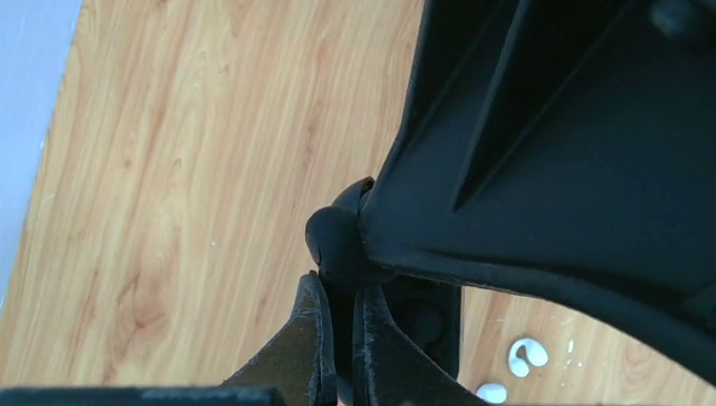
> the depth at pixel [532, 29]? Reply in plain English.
Looks like 0.066 metres.
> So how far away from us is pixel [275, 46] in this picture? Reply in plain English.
That's 0.441 metres.
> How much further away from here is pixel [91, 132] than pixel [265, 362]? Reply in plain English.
Around 0.396 metres deeper.
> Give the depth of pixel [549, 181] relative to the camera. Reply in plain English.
Roughly 0.072 metres.
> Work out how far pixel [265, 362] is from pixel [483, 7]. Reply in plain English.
Around 0.068 metres, point to point.
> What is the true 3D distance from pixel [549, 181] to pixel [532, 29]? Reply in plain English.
Best guess: 0.020 metres.
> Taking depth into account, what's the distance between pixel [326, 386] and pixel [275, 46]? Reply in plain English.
Looks like 0.402 metres.
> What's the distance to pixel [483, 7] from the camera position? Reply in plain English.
It's 0.086 metres away.
